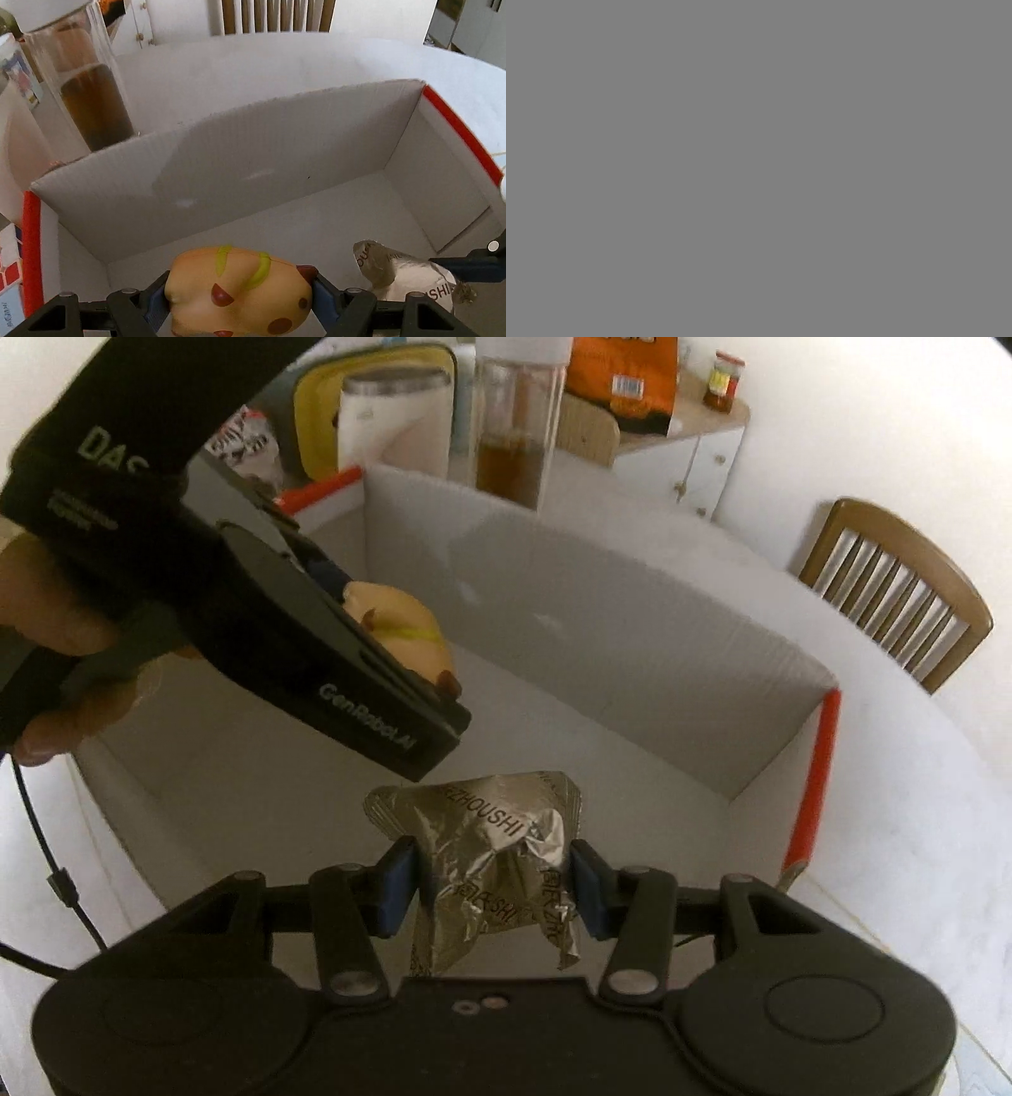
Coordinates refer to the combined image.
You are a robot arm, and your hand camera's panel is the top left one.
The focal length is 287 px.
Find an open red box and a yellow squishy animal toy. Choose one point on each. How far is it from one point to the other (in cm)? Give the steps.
Open red box: at (282, 166), depth ≈ 19.7 cm
Yellow squishy animal toy: at (237, 293), depth ≈ 10.8 cm
Offset across the image ≈ 6.9 cm
Depth offset = 19.7 - 10.8 = 8.9 cm
Distance = √(offset across the image² + depth offset²) = √(6.9² + 8.9²) = 11.3 cm
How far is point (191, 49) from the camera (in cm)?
38.0
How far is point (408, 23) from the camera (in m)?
0.941
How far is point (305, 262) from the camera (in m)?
0.212
